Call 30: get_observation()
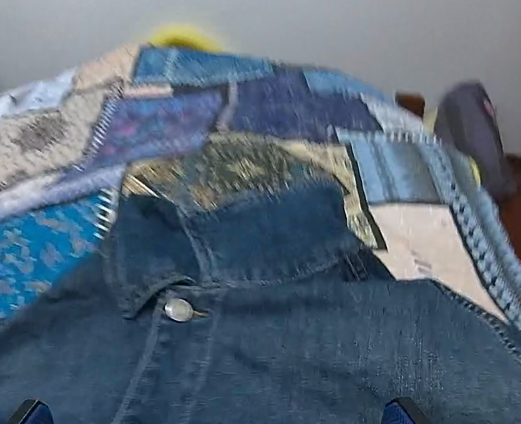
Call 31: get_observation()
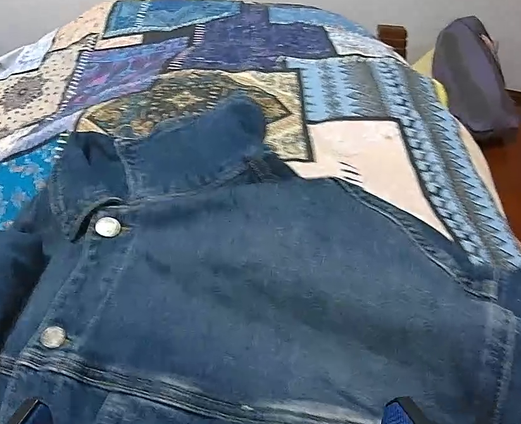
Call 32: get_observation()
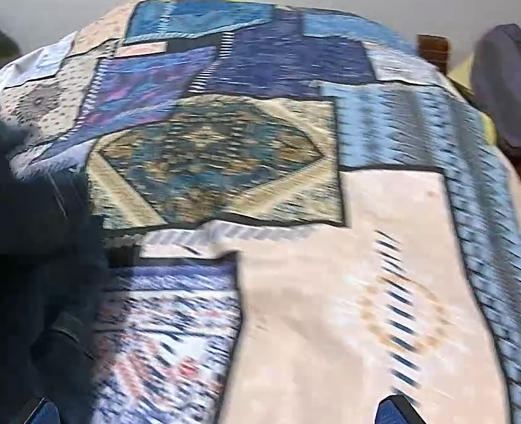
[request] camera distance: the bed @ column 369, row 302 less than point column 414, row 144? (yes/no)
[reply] Yes.
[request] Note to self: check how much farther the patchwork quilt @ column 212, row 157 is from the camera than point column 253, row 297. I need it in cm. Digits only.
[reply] 7.9
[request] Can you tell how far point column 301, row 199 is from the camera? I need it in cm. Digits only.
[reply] 31.2
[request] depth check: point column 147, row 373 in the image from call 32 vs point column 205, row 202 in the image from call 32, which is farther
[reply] point column 205, row 202 in the image from call 32
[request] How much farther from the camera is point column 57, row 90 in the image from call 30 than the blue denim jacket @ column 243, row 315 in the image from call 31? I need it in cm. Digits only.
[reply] 48.5
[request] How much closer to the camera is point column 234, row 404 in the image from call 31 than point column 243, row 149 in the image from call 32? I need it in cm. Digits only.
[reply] 16.8
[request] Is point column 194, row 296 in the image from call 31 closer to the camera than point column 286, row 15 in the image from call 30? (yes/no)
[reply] Yes.
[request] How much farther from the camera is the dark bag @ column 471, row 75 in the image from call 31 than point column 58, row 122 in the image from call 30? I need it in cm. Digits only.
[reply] 60.7
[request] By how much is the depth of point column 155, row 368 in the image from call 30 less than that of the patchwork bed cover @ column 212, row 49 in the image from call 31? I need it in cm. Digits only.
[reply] 29.0
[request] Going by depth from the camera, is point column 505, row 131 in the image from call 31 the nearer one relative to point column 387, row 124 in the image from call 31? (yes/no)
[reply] No.
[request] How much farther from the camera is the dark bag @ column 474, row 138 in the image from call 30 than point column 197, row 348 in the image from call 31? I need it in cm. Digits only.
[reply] 110.0
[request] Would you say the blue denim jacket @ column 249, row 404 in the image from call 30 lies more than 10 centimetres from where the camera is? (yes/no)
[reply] Yes.
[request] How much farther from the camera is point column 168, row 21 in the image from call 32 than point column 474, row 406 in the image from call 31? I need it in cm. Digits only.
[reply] 49.8
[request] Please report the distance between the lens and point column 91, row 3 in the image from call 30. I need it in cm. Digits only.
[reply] 126.8
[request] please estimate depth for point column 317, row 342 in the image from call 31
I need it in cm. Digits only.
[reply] 18.4
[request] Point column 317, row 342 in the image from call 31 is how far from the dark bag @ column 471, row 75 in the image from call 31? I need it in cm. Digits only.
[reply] 140.0
